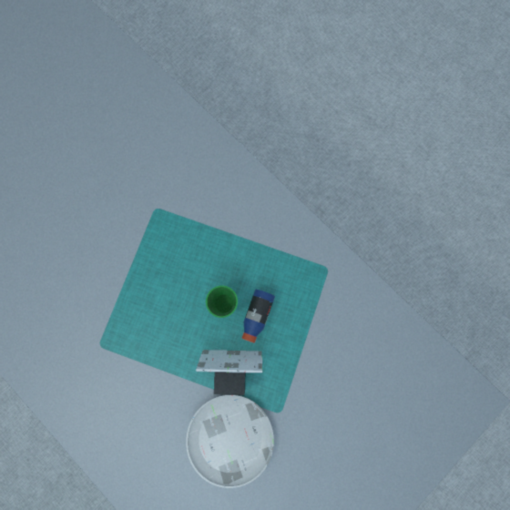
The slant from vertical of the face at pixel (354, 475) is 90°.
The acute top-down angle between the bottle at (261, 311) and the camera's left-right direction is 70°.
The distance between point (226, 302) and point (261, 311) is 0.091 meters.
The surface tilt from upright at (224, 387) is 90°.
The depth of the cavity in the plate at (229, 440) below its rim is 0.016 meters.
